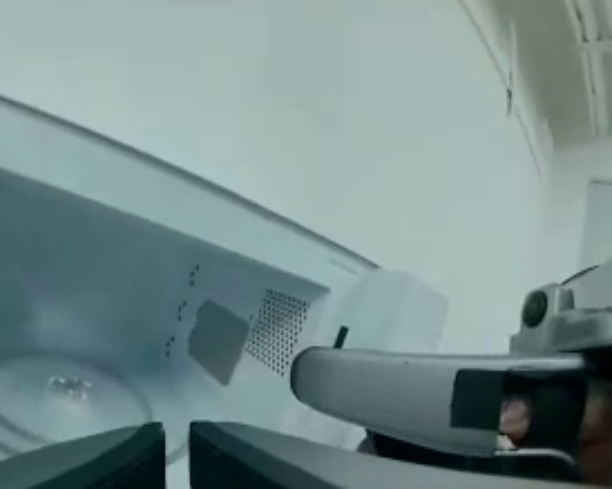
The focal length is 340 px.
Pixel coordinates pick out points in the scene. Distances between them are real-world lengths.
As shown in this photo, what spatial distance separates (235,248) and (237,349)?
0.480 ft

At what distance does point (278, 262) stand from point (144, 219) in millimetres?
103

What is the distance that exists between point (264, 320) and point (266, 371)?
4.8cm

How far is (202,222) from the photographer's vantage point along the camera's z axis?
19.6cm

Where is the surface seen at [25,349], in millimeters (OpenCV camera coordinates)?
(-291, 116, 265)

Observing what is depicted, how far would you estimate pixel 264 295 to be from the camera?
0.320 m

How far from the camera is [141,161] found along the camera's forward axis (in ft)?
0.535

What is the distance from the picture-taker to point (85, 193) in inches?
5.70

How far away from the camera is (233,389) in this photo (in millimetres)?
311

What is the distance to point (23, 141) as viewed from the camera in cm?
11.7

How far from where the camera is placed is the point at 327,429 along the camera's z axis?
0.288 meters

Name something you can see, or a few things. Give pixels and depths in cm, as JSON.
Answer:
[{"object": "turntable plate", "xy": [34, 380], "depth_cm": 22.9}]

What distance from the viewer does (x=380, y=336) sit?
0.960ft

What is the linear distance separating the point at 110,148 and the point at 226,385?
256 millimetres

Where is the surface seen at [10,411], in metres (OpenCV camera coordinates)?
(-0.217, 0.135, 0.173)
